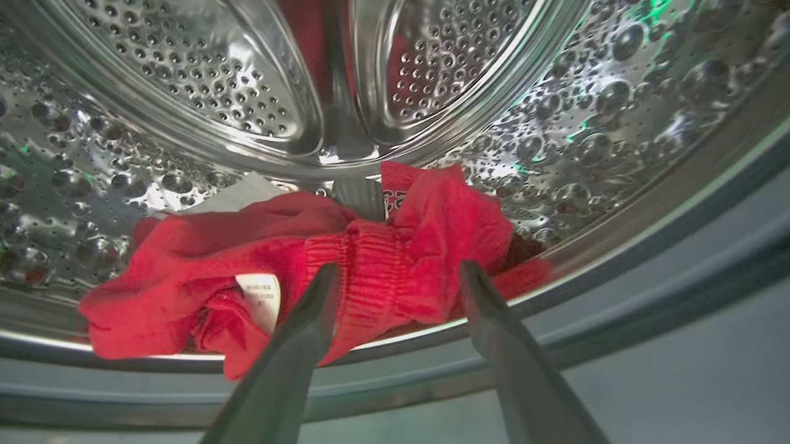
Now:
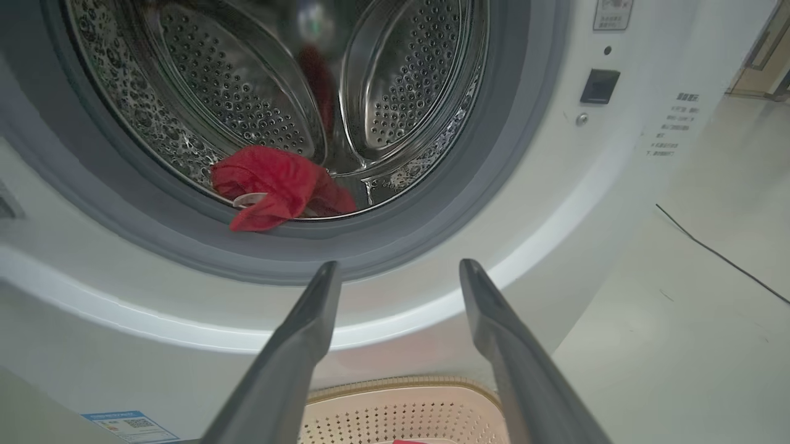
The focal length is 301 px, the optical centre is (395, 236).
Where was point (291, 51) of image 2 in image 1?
out of view
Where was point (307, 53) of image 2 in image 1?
out of view
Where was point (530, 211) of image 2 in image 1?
out of view
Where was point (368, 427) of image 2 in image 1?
out of view
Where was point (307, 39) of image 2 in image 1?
out of view
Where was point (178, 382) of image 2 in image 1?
out of view
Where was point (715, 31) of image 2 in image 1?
out of view
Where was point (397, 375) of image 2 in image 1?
out of view
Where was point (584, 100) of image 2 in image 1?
out of view
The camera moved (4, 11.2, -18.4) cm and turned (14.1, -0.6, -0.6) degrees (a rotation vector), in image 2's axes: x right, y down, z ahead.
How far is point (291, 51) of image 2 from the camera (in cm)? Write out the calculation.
Match in image 1: out of view, so can't triangulate
Estimated depth ≈ 42.5 cm
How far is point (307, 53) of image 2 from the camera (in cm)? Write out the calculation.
Match in image 1: out of view, so can't triangulate
Estimated depth ≈ 42.9 cm
